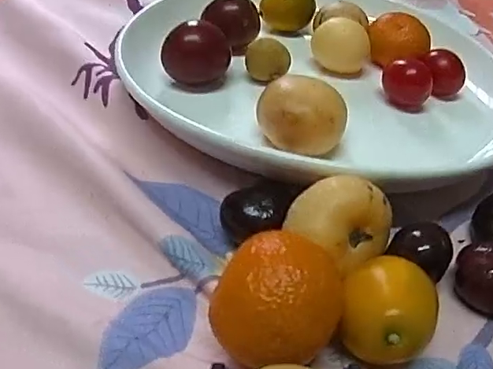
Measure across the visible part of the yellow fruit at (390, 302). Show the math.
Real size ≈ 3.8 cm
Edge pixels: (383, 366), (396, 255)
Size in the image = √((396 − 383)² + (366 − 255)²) = 112 px
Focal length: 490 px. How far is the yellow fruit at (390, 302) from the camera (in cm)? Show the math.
Depth = focal length × real size / size in the image = 490 × 3.8 / 112 = 16.6 cm
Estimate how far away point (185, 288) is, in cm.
18.7
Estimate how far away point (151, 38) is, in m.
0.28
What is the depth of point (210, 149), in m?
0.21
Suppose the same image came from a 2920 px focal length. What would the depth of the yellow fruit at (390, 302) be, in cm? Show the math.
Depth = focal length × real size / size in the image = 2920 × 3.8 / 112 = 99.1 cm
